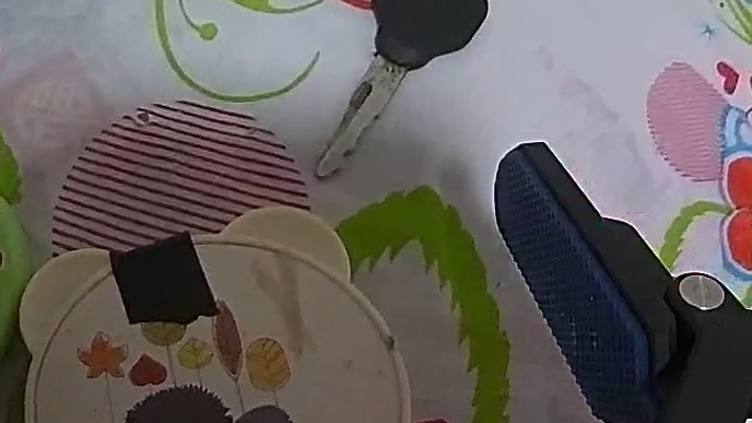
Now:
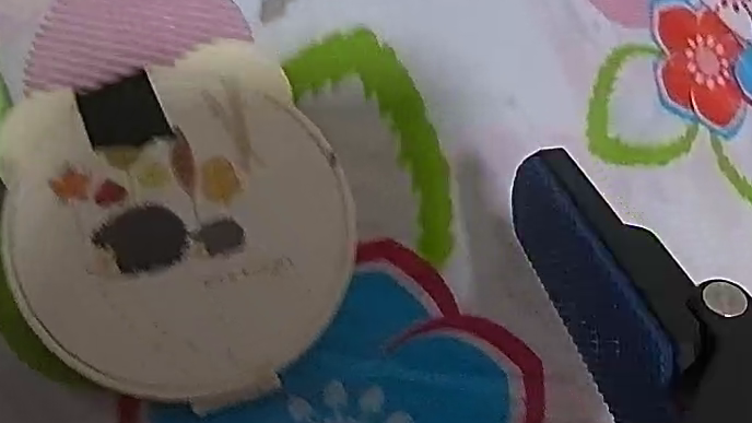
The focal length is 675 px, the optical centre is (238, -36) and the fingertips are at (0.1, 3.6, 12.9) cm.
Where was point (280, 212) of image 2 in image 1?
[331, 399]
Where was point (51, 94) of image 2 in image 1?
[84, 253]
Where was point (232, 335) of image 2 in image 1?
out of view
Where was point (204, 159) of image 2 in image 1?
[251, 340]
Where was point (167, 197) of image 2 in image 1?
[209, 378]
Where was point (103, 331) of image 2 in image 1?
out of view
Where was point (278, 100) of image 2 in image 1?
[333, 272]
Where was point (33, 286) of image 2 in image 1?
out of view
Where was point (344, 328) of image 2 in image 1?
out of view
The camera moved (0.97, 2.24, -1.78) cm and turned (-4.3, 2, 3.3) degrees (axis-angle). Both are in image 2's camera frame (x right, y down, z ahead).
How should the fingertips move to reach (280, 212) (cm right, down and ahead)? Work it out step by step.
In image 1: (331, 399)
Lens distortion: too large to triangulate
Estimated depth: about 13.2 cm
Right of the camera: about 0.9 cm
Down from the camera: about 5.1 cm
Offset = (right, down, depth) - fingertips = (0.9, 5.1, 13.2) - (0.1, 3.6, 12.9) = (0.8, 1.5, 0.3) cm
Is that point where the fingertips would close? maybe
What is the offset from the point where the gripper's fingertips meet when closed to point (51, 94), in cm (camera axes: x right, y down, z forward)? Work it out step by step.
In image 1: (84, 253)
Lens distortion: too large to triangulate
Estimated depth: about 14.9 cm
Right of the camera: about -4.3 cm
Down from the camera: about 3.0 cm
Offset = (right, down, depth) - fingertips = (-4.3, 3.0, 14.9) - (0.1, 3.6, 12.9) = (-4.4, -0.6, 2.0) cm
Is that point where the fingertips would close? no
